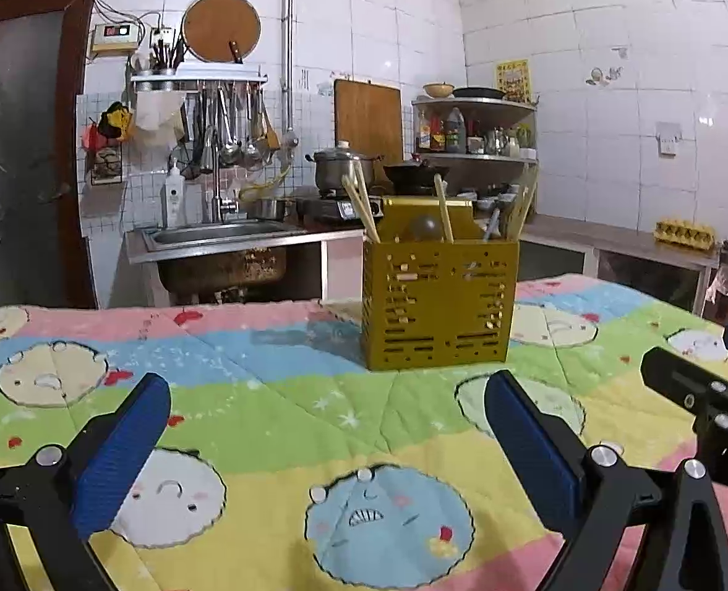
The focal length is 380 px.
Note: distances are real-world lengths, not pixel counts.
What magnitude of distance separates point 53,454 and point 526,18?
2685 mm

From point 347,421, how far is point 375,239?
159 mm

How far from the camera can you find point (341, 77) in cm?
174.8

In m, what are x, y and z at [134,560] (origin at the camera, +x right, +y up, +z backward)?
(-0.118, -0.149, -0.142)

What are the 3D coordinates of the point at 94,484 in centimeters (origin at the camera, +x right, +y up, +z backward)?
(-5.6, -4.2, -5.9)

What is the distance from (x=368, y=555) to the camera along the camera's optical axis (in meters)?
0.173

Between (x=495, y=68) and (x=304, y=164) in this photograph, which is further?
(x=495, y=68)

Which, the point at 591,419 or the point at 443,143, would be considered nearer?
the point at 591,419

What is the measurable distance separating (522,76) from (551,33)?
14.40 inches

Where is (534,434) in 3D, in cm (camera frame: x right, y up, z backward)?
(4.3, -3.5, -8.4)

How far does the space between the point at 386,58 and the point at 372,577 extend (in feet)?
7.491

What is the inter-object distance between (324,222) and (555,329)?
111.2 cm

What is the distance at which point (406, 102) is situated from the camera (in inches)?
79.96

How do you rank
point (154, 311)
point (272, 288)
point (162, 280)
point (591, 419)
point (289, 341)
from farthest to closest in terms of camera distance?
point (272, 288) > point (162, 280) > point (154, 311) > point (289, 341) > point (591, 419)

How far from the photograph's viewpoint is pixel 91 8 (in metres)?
0.945

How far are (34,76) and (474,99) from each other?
220.5cm

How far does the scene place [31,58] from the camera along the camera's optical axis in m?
0.880

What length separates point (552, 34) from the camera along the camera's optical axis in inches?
66.24

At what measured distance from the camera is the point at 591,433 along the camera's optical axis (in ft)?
0.852

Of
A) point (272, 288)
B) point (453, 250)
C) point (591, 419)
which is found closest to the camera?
point (591, 419)

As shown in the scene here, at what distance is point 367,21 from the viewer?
1747 millimetres

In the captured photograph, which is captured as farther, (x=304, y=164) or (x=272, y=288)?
(x=304, y=164)

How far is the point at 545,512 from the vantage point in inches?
2.81
